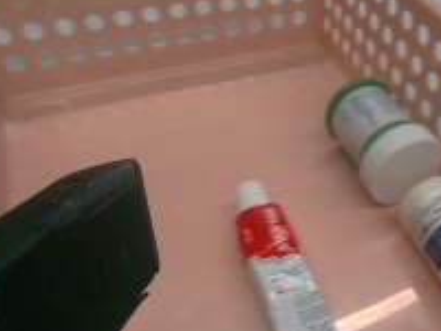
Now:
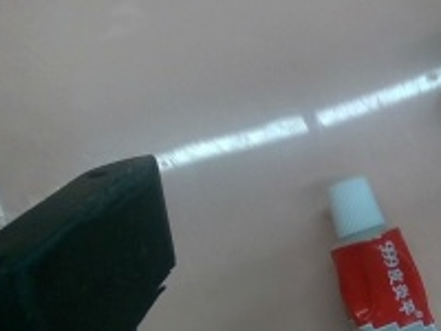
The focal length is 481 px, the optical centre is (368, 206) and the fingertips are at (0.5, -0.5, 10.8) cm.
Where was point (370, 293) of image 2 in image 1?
[257, 238]
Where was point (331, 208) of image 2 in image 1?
[236, 199]
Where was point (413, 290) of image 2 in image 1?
[288, 237]
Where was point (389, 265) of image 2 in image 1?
[271, 222]
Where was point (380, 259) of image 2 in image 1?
[264, 218]
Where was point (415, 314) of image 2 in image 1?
[289, 250]
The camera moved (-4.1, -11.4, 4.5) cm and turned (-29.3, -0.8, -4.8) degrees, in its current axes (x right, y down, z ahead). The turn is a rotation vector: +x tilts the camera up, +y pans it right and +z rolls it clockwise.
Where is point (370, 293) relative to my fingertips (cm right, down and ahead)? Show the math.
Same point in image 1: (257, 238)
Lens distortion: small
Corrected for the turn = (257, 238) rotated by (29.3, 0.8, 4.8) degrees = (261, -34)
Disparity in y = -34 - 293 = -327 px
Pixels from centre = -34 - 206 = -240 px
Depth = (focal length × move down - pixels from centre × move ahead) / disparity = (481 × (-11.4) - (-240) × 4.5) / (-327) = (-5483.4 - (-1080)) / (-327) = -4403.4 / (-327) = 13.5 cm
Right of the camera = (x - centre x) × depth / focal length = (370 - 368) × 13.5 / 481 = 0.1 cm
Down from the camera = (y - centre y) × depth / focal length = (293 - 206) × 13.5 / 481 = 2.4 cm
From the fingertips = (right, down, depth) - fingertips = (0.1, 2.4, 13.5) - (0.5, -0.5, 10.8) = (-0.4, 2.9, 2.7) cm
Between the fingers? no
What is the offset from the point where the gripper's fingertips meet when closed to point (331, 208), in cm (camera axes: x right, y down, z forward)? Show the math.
Same point in image 1: (236, 199)
Lens distortion: small
Corrected for the turn = (236, 199) rotated by (29.3, 0.8, 4.8) degrees = (235, -86)
Disparity in y = -86 - 208 = -294 px
Pixels from centre = -86 - 206 = -292 px
Depth = (focal length × move down - pixels from centre × move ahead) / disparity = (481 × (-11.4) - (-292) × 4.5) / (-294) = (-5483.4 - (-1314)) / (-294) = -4169.4 / (-294) = 14.2 cm
Right of the camera = (x - centre x) × depth / focal length = (331 - 368) × 14.2 / 481 = -1.1 cm
Down from the camera = (y - centre y) × depth / focal length = (208 - 206) × 14.2 / 481 = 0.1 cm
From the fingertips = (right, down, depth) - fingertips = (-1.1, 0.1, 14.2) - (0.5, -0.5, 10.8) = (-1.6, 0.6, 3.4) cm
Between the fingers? no
